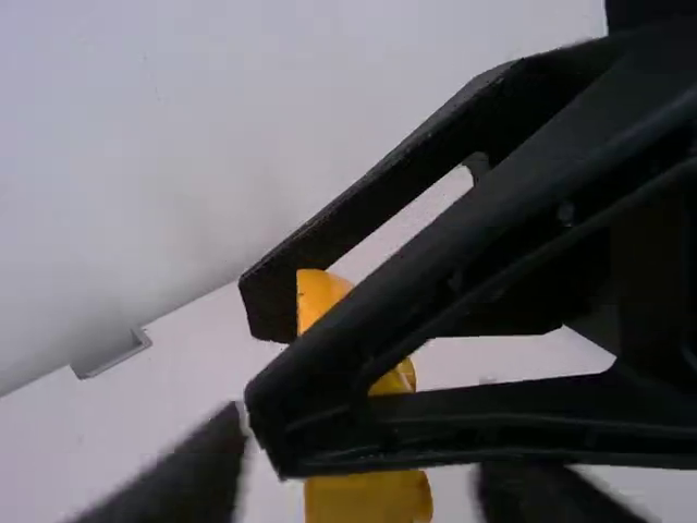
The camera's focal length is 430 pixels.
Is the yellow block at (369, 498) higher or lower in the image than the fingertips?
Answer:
Lower.
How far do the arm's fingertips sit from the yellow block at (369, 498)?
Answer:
Approximately 0.019 m.
